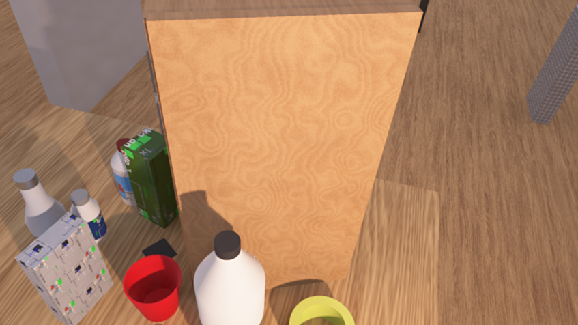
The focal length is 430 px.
In this photo, of the bottle @ (230,290) and the tile @ (160,249), the more distant one is the tile.
The camera sees the spot at pixel (141,291) at a depth of 0.74 m.
The box @ (67,269) has a depth from the camera of 0.64 m.
The camera sees the cup @ (153,287) at a depth of 0.76 m.
Going straight from the cup @ (153,287) to the box @ (67,269) covers 0.16 m.
